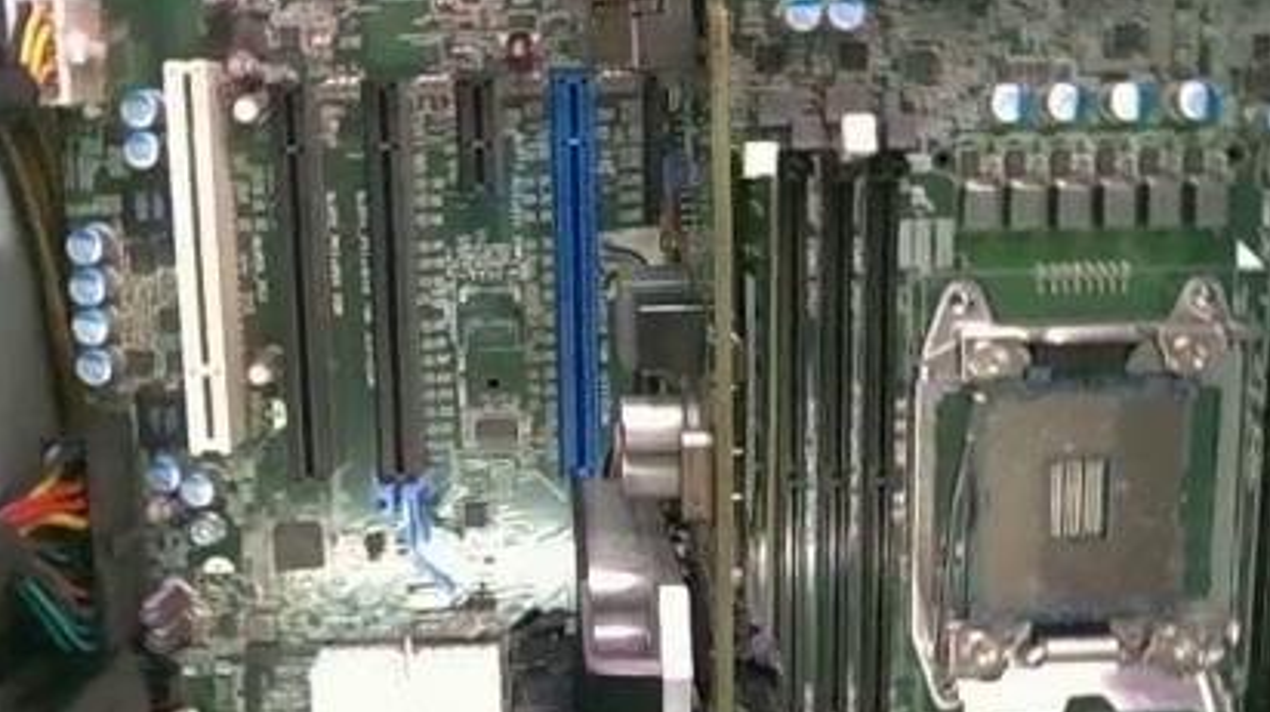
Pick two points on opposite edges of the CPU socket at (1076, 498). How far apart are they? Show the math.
Real size ≈ 8.0 cm
Endpoints: (1074, 323), (1078, 662)
Size in the image = √((1078 - 1074)² + (662 - 323)²) = 339 px
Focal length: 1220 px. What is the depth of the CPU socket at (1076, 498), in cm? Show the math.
Distance from the camera = focal length · real size / size in the image = 1220 · 8.0 / 339 = 28.8 cm
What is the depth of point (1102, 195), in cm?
26.9
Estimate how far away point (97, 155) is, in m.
0.27
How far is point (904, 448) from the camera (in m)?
0.28
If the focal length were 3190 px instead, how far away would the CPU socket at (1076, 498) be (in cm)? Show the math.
Distance from the camera = focal length · real size / size in the image = 3190 · 8.0 / 339 = 75.3 cm
